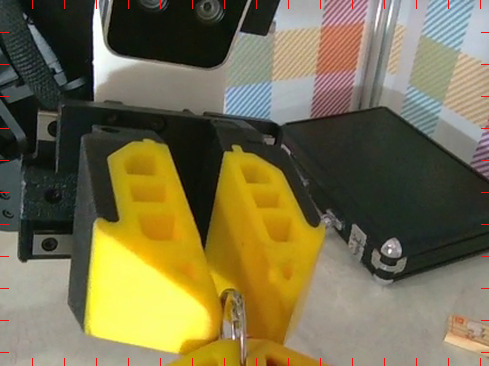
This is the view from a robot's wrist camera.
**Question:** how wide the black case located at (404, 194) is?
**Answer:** 0.310 m.

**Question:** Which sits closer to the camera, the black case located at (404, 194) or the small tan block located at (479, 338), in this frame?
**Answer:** The small tan block.

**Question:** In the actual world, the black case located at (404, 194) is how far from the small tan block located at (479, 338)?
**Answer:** 0.180 m.

